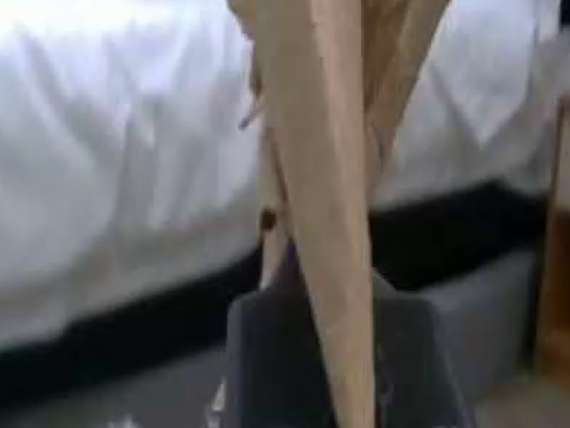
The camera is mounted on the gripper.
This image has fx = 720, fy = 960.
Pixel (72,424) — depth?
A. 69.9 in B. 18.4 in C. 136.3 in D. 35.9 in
D
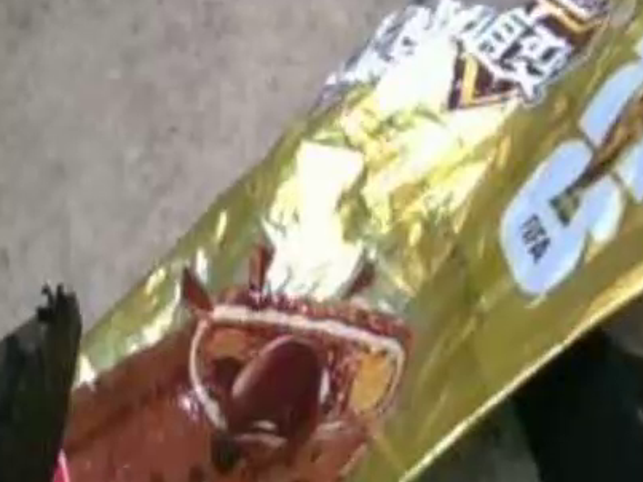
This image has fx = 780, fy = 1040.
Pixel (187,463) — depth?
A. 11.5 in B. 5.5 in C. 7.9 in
B
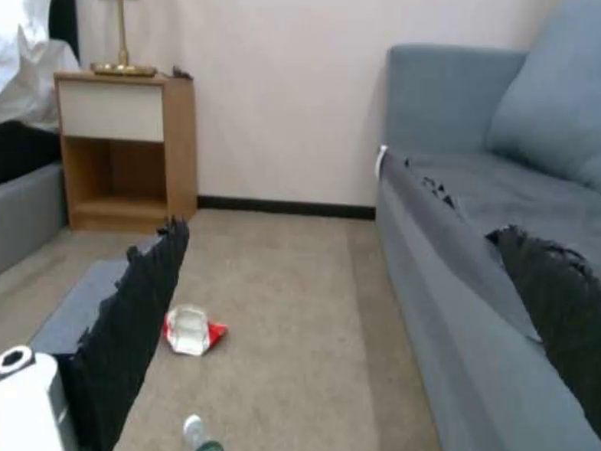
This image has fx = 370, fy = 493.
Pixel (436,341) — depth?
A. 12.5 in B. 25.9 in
B
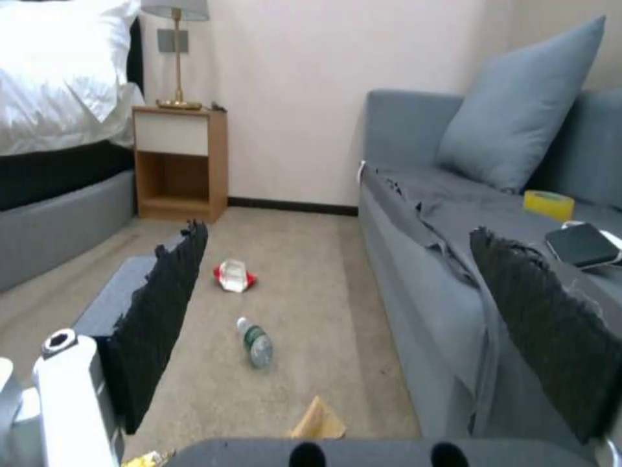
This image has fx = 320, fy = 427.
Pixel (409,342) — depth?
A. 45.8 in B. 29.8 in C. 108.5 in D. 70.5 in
B
